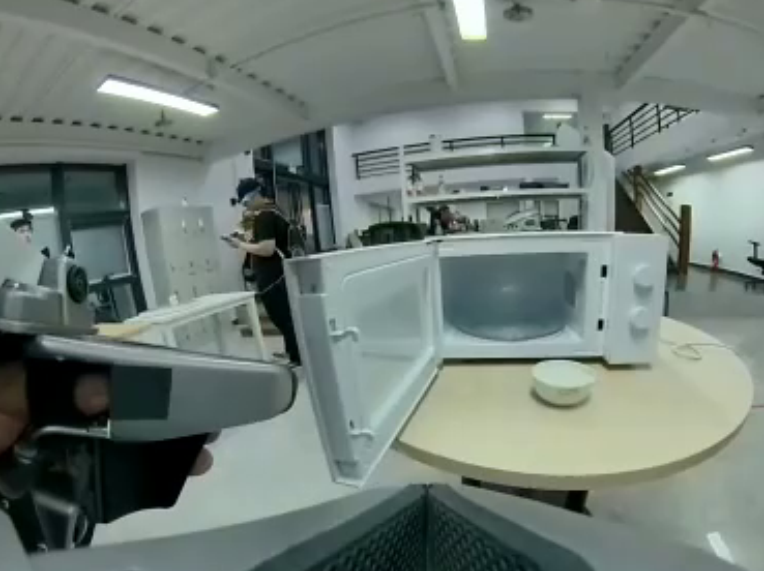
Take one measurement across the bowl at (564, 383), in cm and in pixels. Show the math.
Actual size: about 9.1 cm
Edge pixels: (533, 383), (593, 383)
Size in pixels = 593 - 533 = 60 px
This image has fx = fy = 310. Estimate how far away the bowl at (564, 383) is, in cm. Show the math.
Depth = focal length * actual size / size in pixels = 310 * 9.1 / 60 = 47.0 cm
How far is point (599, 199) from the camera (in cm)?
311.5
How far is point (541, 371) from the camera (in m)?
0.49
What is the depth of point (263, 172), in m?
4.71
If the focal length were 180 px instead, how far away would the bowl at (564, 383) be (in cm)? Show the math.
Depth = focal length * actual size / size in pixels = 180 * 9.1 / 60 = 27.3 cm
